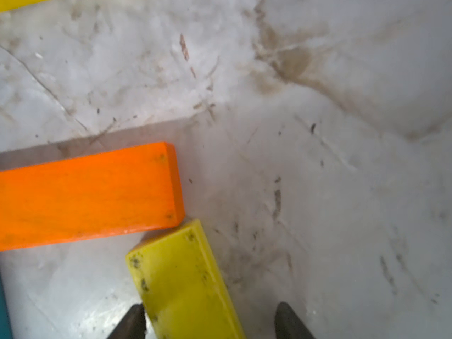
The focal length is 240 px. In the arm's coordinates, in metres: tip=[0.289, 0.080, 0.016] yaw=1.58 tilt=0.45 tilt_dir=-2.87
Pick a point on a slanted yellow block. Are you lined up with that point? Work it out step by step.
Slanted yellow block: at (191, 302)
Spot straight below the gripper: (212, 317)
Error right in the picture ≈ -0.007 m
Error up in the picture ≈ 0.010 m
Picture right, in the arm's axes = (cos(yaw), sin(yaw)) = (cos(1.58), sin(1.58)) = (-0.009, 1.000)
Picture up, in the arm's axes = (-sin(yaw), cos(yaw)) = (-1.000, -0.009)
Move = error right × picture right + error up × picture up = -0.007 × (-0.009, 1.000) + 0.010 × (-1.000, -0.009) = (-0.010, -0.007) m
Target = tip + move = (0.289, 0.080) + (-0.010, -0.007) = (0.279, 0.073) m
Length of the move = √((-0.010)² + (-0.007)²) = 0.012 m
Lined up (within 0.02 m)? 0.012 < 0.02, so yes
